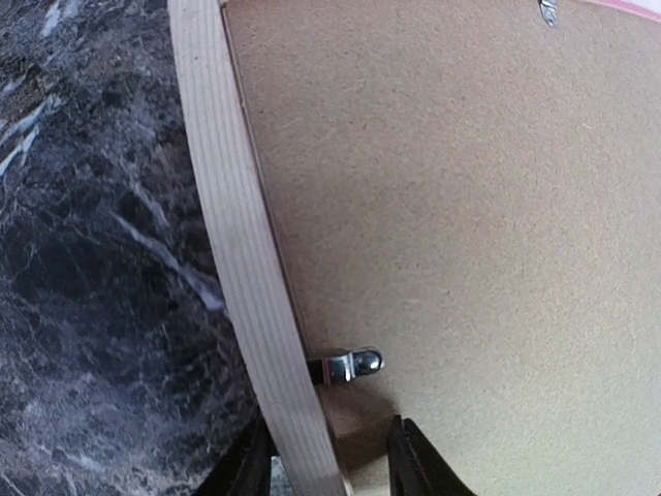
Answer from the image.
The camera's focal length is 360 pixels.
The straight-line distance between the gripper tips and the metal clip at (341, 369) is 2.2 cm.
